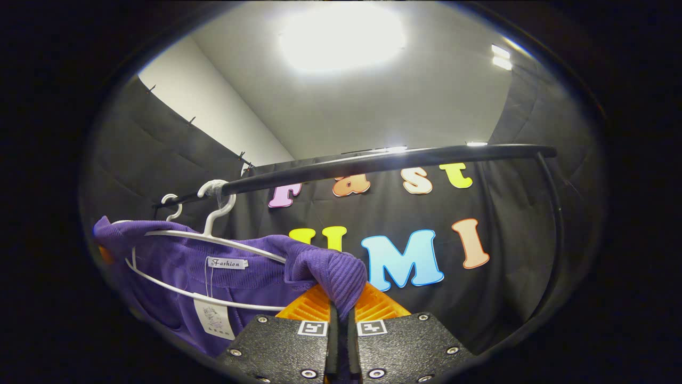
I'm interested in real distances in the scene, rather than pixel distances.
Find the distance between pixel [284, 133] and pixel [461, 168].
2.554 m
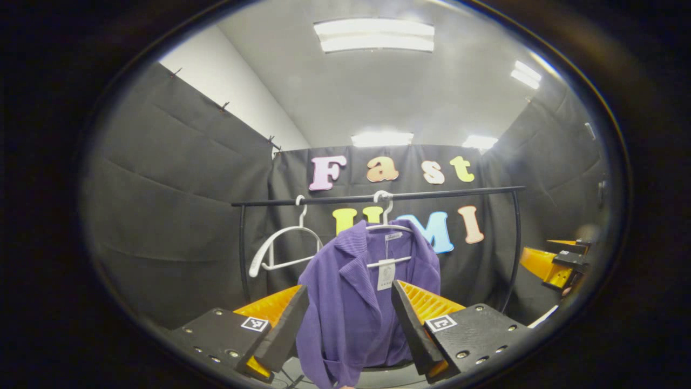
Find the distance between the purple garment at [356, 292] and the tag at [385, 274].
0.119 m
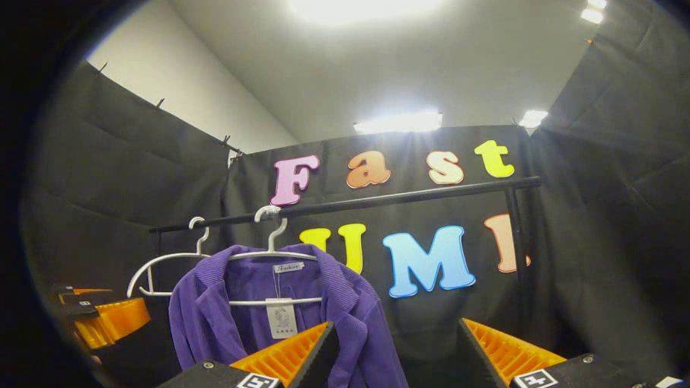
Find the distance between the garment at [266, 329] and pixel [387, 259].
0.688 m
